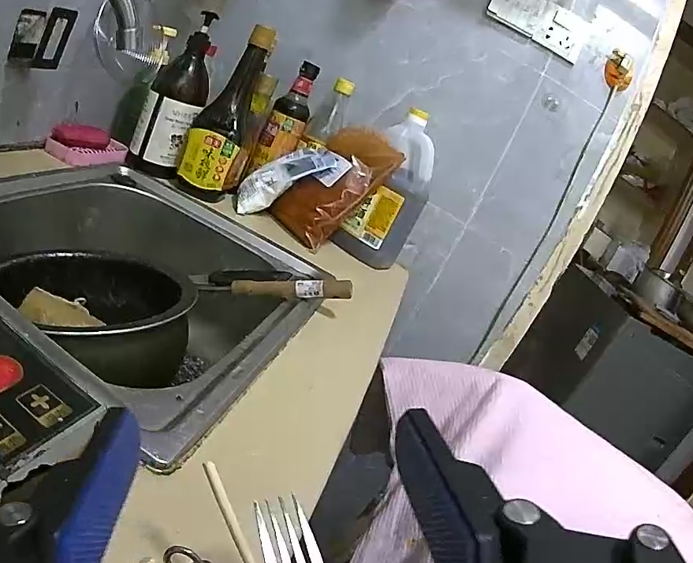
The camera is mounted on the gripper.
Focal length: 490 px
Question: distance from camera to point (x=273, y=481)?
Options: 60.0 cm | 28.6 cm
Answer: 28.6 cm

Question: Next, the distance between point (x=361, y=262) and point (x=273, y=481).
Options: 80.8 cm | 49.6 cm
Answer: 49.6 cm

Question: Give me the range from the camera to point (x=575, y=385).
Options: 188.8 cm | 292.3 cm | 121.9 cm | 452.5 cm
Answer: 121.9 cm

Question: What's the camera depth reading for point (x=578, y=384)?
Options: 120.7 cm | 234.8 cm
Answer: 120.7 cm

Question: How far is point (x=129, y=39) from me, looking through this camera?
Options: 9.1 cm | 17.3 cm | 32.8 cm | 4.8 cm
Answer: 32.8 cm

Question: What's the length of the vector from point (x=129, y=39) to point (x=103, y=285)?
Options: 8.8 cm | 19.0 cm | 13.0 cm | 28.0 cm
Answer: 28.0 cm

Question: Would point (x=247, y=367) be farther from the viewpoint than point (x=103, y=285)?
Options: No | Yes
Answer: No

